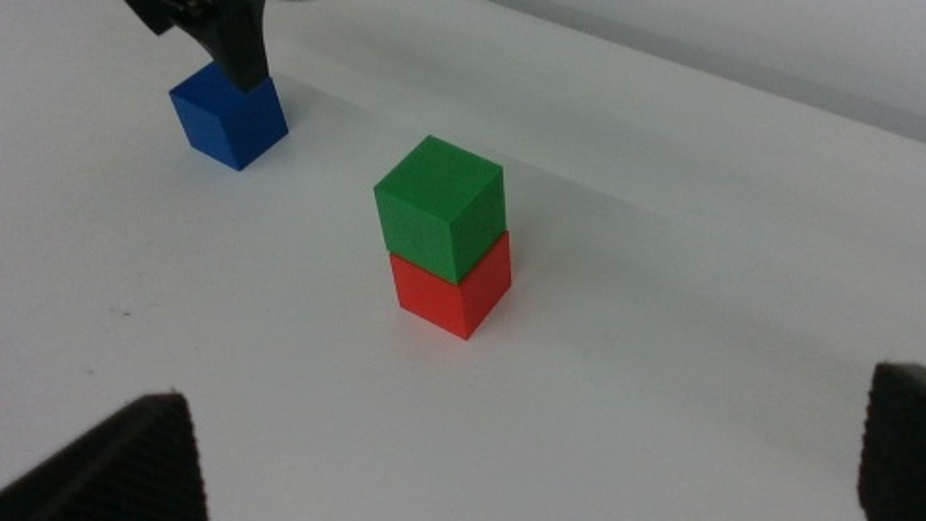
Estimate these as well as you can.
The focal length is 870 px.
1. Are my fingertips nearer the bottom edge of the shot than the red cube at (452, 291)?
yes
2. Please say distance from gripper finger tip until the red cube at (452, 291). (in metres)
0.360m
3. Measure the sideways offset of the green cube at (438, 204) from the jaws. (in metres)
left by 0.037m
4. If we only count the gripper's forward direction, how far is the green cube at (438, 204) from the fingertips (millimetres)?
319mm
